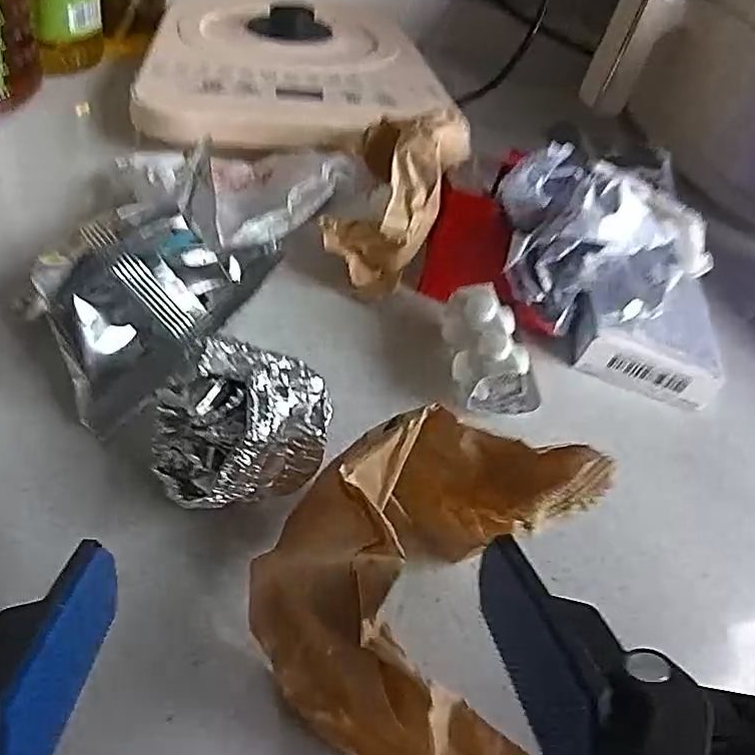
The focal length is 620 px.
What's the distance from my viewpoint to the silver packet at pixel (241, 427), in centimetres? Looks like 14.5 centimetres.
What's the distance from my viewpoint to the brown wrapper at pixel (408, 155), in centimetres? Looks like 20.8 centimetres.
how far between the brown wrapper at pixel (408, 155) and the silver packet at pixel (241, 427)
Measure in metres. I get 0.125 metres.
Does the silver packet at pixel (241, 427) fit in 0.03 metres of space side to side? No
